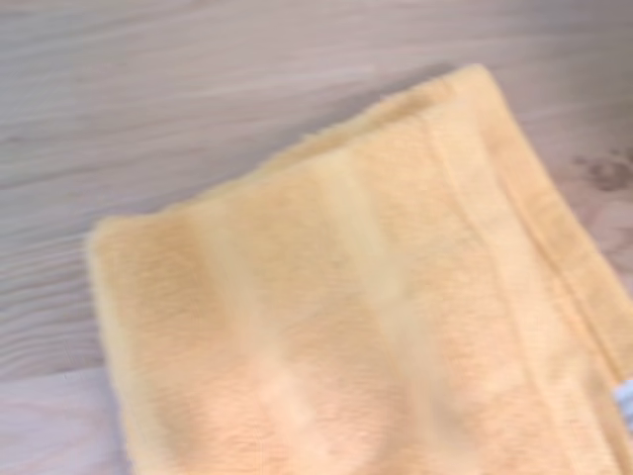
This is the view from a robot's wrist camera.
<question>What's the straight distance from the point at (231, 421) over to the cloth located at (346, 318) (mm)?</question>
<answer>56</answer>
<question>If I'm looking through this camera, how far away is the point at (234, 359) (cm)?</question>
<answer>22.0</answer>
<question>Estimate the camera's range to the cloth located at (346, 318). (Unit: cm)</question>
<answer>22.7</answer>
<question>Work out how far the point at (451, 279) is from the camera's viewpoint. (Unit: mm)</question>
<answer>233</answer>
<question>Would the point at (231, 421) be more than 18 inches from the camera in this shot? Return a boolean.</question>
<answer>false</answer>
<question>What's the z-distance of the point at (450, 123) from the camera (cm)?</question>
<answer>25.3</answer>
